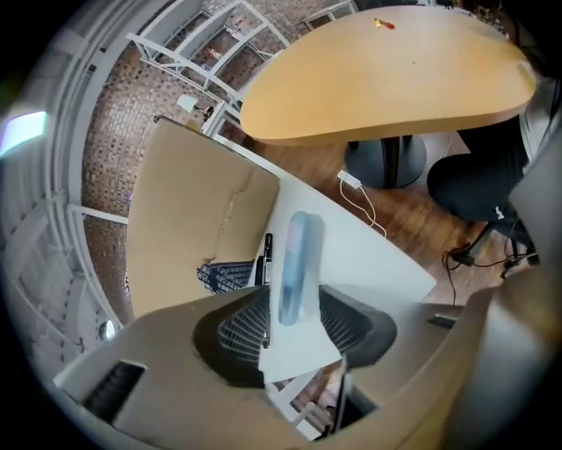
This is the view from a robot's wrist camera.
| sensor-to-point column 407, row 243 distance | 0.687 m. |
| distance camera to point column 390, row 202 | 0.784 m. |
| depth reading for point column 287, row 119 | 0.237 m. |
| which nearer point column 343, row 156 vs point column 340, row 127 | Point column 340, row 127. |
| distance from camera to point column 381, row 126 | 0.128 m. |
